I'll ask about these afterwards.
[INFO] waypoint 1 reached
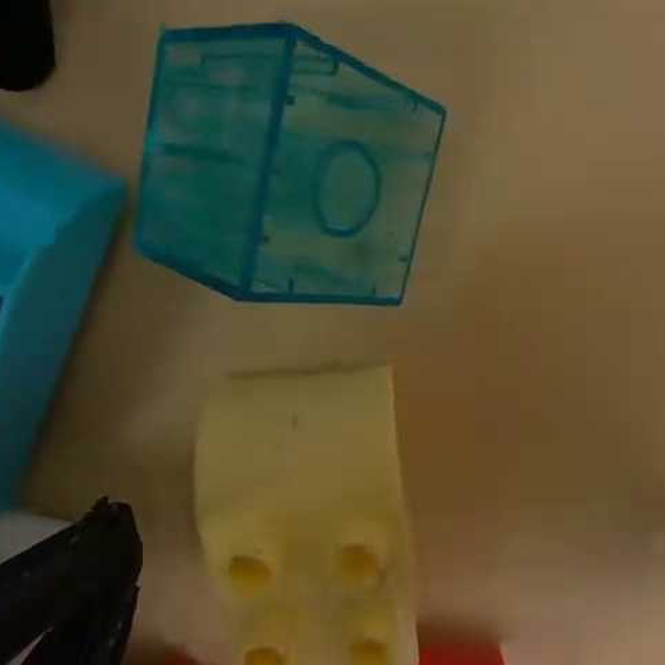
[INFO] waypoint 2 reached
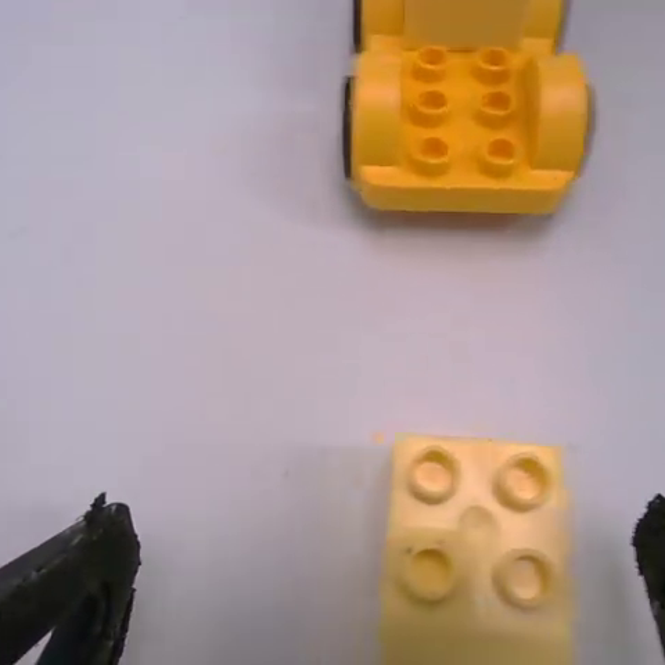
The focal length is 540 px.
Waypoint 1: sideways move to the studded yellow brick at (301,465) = 1.7 centimeters to the left
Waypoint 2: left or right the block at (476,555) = Right
